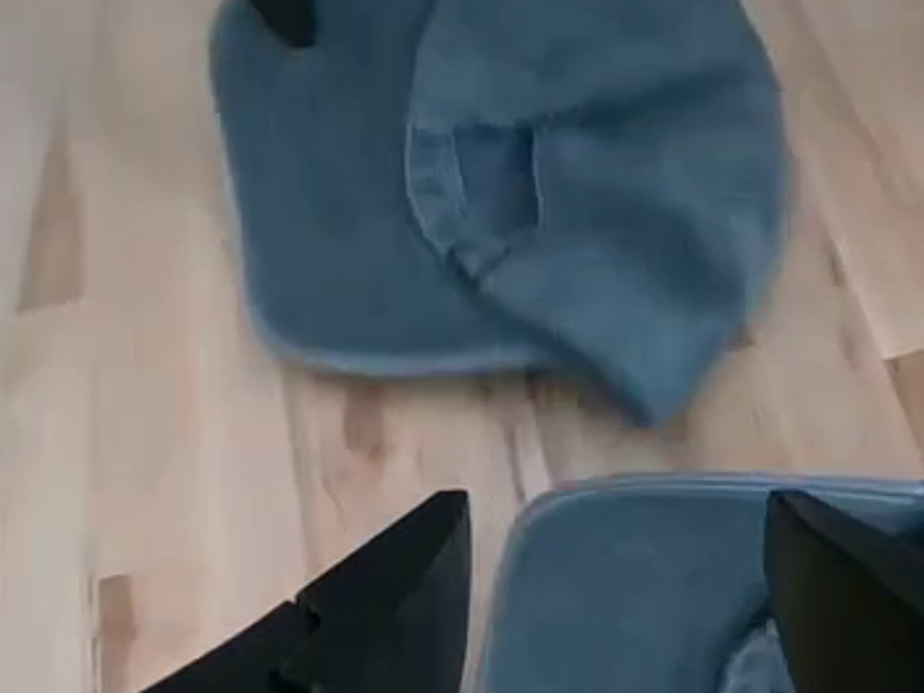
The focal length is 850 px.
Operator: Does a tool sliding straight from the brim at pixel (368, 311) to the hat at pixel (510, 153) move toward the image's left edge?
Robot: no
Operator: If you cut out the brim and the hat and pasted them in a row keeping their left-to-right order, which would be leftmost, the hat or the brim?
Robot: the brim
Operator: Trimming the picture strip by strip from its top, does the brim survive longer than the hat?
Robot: yes
